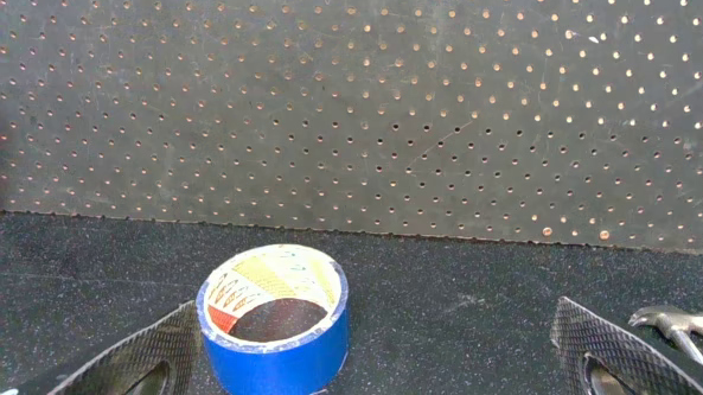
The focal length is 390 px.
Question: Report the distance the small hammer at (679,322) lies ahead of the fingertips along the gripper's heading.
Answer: 12 cm.

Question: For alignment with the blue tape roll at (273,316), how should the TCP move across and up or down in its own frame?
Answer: 8 cm left, 15 cm down.

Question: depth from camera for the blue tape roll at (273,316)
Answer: 28 cm.

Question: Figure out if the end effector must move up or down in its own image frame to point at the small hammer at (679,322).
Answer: Down.

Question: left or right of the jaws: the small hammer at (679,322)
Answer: Right.

